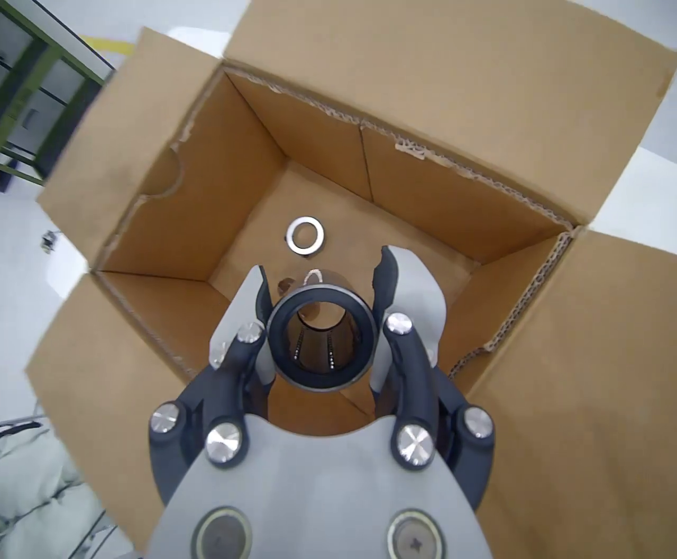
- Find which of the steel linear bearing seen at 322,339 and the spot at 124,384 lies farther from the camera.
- the spot at 124,384
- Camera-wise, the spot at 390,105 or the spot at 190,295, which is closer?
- the spot at 390,105
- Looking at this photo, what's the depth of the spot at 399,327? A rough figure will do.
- about 3 in
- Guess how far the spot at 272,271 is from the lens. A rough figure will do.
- about 14 in
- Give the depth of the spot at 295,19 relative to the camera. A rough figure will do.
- about 7 in
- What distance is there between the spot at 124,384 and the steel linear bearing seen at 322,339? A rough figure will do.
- about 7 in
